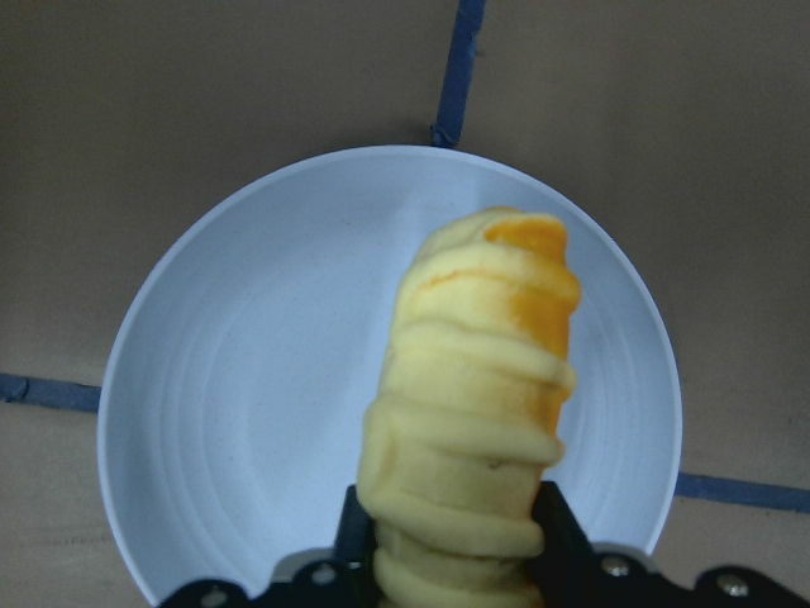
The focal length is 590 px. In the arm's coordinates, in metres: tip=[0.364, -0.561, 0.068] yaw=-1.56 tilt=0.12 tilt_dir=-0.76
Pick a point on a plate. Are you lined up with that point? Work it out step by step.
Plate: at (246, 361)
Where the gripper would land: (452, 520)
Error right in the picture ≈ -0.067 m
Error up in the picture ≈ 0.039 m
Picture right, in the arm's axes = (cos(yaw), sin(yaw)) = (cos(-1.56), sin(-1.56)) = (0.011, -1.000)
Picture up, in the arm's axes = (-sin(yaw), cos(yaw)) = (1.000, 0.011)
Move = error right × picture right + error up × picture up = -0.067 × (0.011, -1.000) + 0.039 × (1.000, 0.011) = (0.038, 0.067) m
Target = tip + move = (0.364, -0.561) + (0.038, 0.067) = (0.402, -0.494) m
Length of the move = √(0.038² + 0.067²) = 0.077 m
Lined up (within 0.02 m)? 0.077 ≥ 0.02, so no
